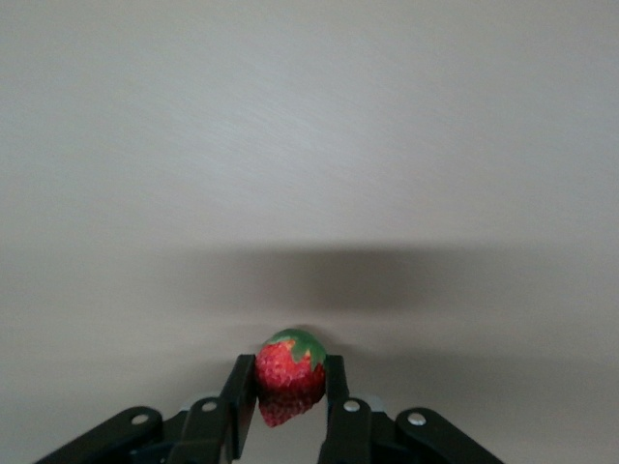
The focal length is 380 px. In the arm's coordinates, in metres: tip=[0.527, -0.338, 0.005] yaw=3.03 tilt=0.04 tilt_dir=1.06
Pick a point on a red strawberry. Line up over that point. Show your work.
Red strawberry: at (291, 358)
Where the gripper would land: (289, 377)
Offset right in the image ≈ 0.003 m
Offset up in the image ≈ 0.018 m
Image right, in the arm's axes = (cos(yaw), sin(yaw)) = (cos(3.03), sin(3.03)) = (-0.994, 0.111)
Image up, in the arm's axes = (-sin(yaw), cos(yaw)) = (-0.111, -0.994)
Move = offset right · image right + offset up · image up = 0.003 · (-0.994, 0.111) + 0.018 · (-0.111, -0.994) = (-0.005, -0.018) m
New position = tip + move = (0.527, -0.338) + (-0.005, -0.018) = (0.522, -0.356) m
Distance to move = √((-0.005)² + (-0.018)²) = 0.019 m
Already lined up (within 0.02 m)? 0.019 < 0.02, so yes
